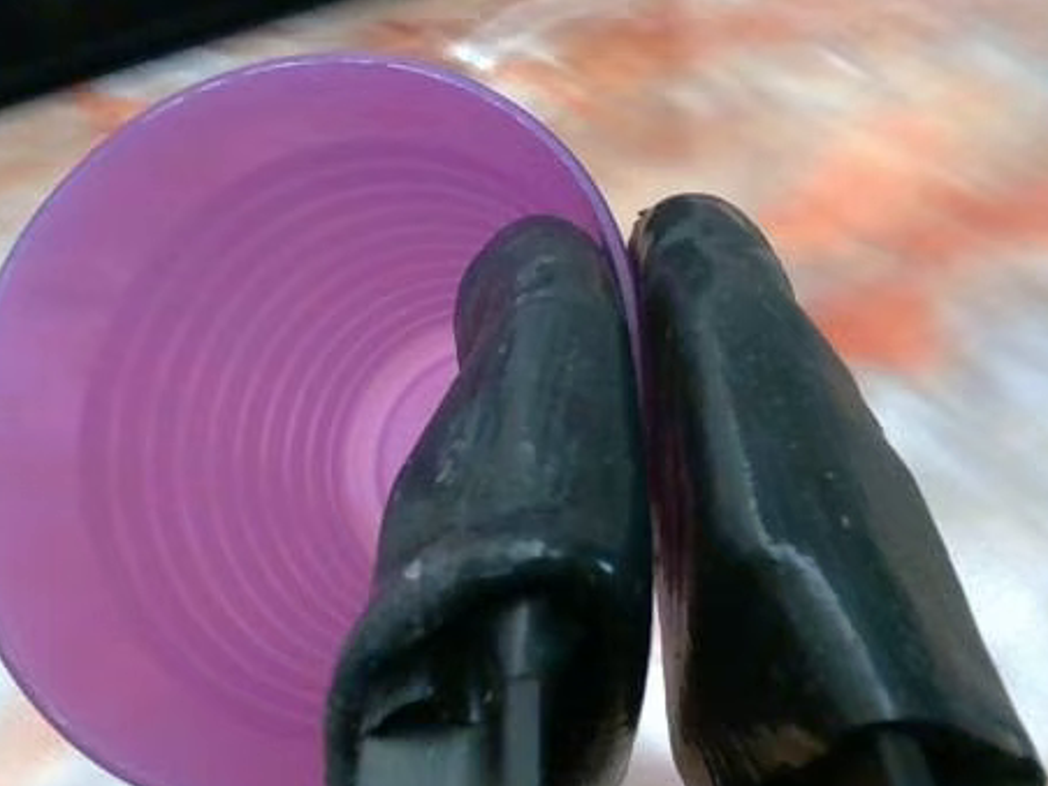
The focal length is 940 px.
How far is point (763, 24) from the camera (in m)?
0.552
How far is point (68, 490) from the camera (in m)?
0.109
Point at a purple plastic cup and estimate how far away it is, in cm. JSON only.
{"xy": [212, 362], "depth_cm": 12.7}
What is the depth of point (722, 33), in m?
0.548
